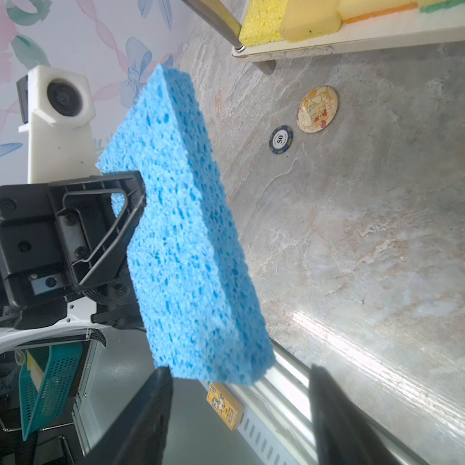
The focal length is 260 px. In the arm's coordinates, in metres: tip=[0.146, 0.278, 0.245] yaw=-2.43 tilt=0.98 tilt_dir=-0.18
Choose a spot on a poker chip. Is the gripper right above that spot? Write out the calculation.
Poker chip: pixel (281, 139)
Spot straight below the gripper: (248, 377)
Gap right in the picture ~ -0.116 m (measured parallel to the ground, though from here the point appears right of the landing spot)
Gap up in the picture ~ 0.242 m
Picture right, in the arm's axes = (cos(yaw), sin(yaw)) = (cos(-2.43), sin(-2.43)) = (-0.757, -0.653)
Picture up, in the arm's axes = (-sin(yaw), cos(yaw)) = (0.653, -0.757)
Move = gap right * picture right + gap up * picture up = -0.116 * (-0.757, -0.653) + 0.242 * (0.653, -0.757) = (0.246, -0.107) m
Target = tip + move = (0.146, 0.278) + (0.246, -0.107) = (0.392, 0.171) m
Distance to move = sqrt(0.246**2 + (-0.107)**2) = 0.268 m
Lined up (within 0.02 m)? 0.268 >= 0.02, so no
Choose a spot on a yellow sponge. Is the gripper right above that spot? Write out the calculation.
Yellow sponge: pixel (312, 18)
Spot straight below the gripper: (248, 377)
Gap right in the picture ~ -0.017 m (measured parallel to the ground, though from here the point appears right of the landing spot)
Gap up in the picture ~ 0.294 m
Picture right, in the arm's axes = (cos(yaw), sin(yaw)) = (cos(-2.43), sin(-2.43)) = (-0.757, -0.653)
Picture up, in the arm's axes = (-sin(yaw), cos(yaw)) = (0.653, -0.757)
Move = gap right * picture right + gap up * picture up = -0.017 * (-0.757, -0.653) + 0.294 * (0.653, -0.757) = (0.205, -0.211) m
Target = tip + move = (0.146, 0.278) + (0.205, -0.211) = (0.351, 0.067) m
Distance to move = sqrt(0.205**2 + (-0.211)**2) = 0.294 m
Lined up (within 0.02 m)? 0.294 >= 0.02, so no
